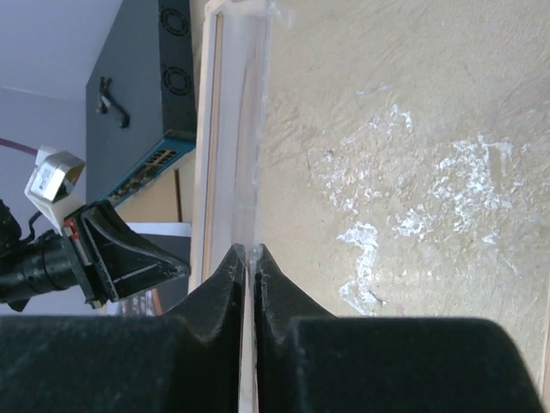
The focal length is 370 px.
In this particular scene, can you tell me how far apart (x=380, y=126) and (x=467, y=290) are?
10.7 centimetres

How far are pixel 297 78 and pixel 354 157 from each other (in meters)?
0.092

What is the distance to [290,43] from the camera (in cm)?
31.0

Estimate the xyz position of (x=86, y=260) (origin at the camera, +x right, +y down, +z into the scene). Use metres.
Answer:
(-0.184, 0.052, 0.350)

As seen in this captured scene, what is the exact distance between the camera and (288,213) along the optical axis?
0.303 meters

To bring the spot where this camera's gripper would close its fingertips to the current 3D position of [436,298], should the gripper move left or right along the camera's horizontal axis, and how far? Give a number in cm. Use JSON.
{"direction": "right", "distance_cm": 9.7}

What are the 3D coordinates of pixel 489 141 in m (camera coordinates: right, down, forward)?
(0.103, -0.031, 0.187)

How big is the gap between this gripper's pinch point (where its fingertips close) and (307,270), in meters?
0.142

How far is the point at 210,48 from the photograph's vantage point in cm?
41.3

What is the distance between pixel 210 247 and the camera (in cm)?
39.8

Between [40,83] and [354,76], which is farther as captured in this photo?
[40,83]

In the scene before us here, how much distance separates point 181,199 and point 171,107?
11.4 centimetres

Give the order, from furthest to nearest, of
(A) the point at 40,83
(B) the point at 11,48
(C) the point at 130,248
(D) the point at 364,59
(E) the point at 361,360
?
(A) the point at 40,83 > (B) the point at 11,48 > (C) the point at 130,248 > (D) the point at 364,59 > (E) the point at 361,360

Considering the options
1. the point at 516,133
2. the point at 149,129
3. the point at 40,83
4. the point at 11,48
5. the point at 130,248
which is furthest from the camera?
the point at 40,83

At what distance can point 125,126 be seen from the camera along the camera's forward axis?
1.737 ft

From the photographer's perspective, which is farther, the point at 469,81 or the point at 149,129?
the point at 149,129

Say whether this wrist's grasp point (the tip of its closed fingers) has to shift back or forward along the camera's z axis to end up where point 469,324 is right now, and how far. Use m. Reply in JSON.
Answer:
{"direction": "back", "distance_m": 0.114}

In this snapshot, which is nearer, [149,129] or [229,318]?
[229,318]

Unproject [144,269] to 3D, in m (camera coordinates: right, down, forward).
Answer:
(-0.132, 0.064, 0.369)

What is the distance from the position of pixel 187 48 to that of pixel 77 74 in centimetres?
48.6

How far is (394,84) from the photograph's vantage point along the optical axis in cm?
23.0

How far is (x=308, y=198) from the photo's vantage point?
0.940 feet

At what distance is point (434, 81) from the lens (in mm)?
210

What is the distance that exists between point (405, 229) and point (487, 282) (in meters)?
0.051

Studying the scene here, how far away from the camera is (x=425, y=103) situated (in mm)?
214

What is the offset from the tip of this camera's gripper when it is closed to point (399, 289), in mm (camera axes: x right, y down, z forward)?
(83, 31, 72)

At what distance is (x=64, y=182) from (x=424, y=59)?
311mm
